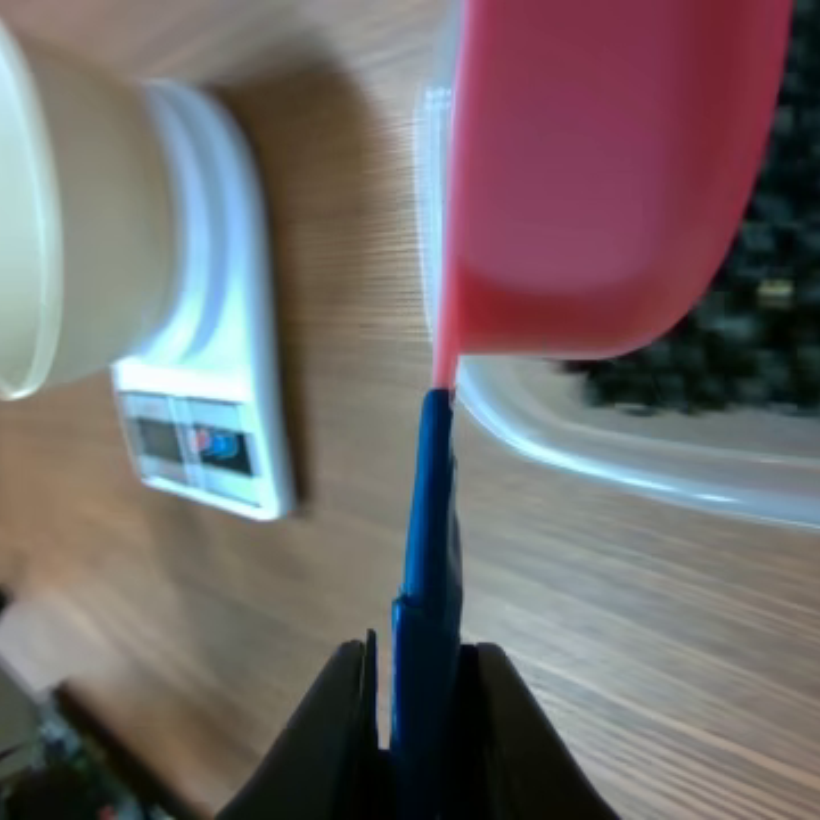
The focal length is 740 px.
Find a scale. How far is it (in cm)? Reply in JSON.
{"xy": [197, 386], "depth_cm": 38.4}
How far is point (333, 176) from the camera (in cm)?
31.7
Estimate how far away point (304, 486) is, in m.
0.370
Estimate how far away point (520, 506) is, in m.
0.272
